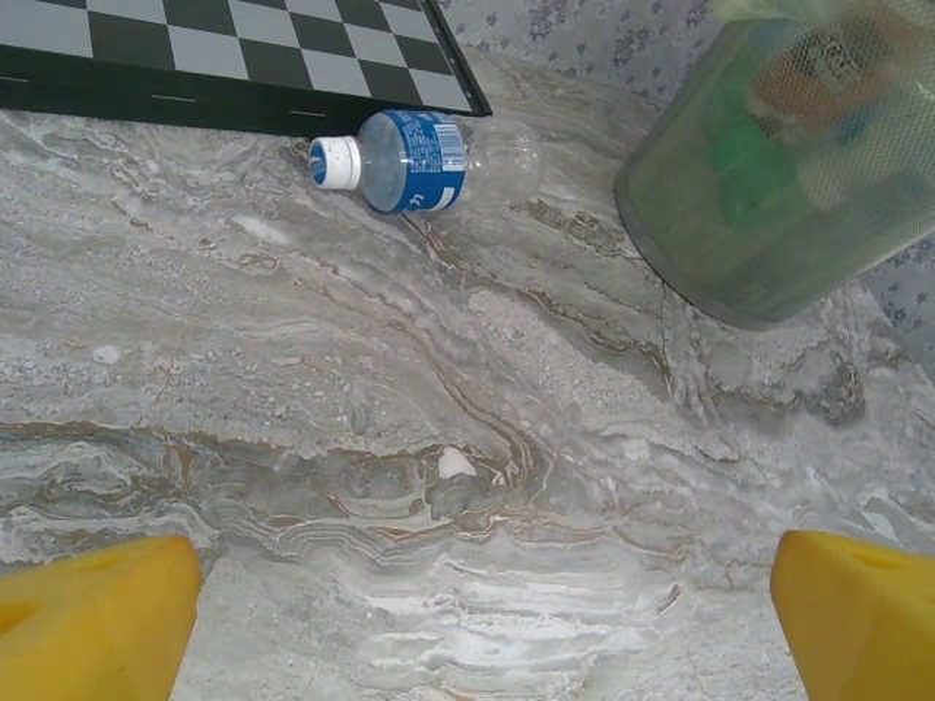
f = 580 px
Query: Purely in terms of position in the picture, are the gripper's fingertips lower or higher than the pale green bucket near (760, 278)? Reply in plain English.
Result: The gripper's fingertips are lower in the picture.
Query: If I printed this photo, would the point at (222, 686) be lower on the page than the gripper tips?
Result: Yes.
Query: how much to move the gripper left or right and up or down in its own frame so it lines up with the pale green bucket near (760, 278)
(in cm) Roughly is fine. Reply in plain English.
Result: In the end effector's frame, pointing the fingers straight at the pale green bucket near (760, 278) calls for a shift of 22 cm right and 7 cm down.
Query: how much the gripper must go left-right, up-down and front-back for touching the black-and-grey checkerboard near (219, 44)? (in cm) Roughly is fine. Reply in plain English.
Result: I'd say 16 cm left, 9 cm up and 32 cm forward.
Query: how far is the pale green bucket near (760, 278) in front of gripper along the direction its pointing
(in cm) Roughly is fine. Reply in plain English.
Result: Roughly 37 cm ahead of the tips.
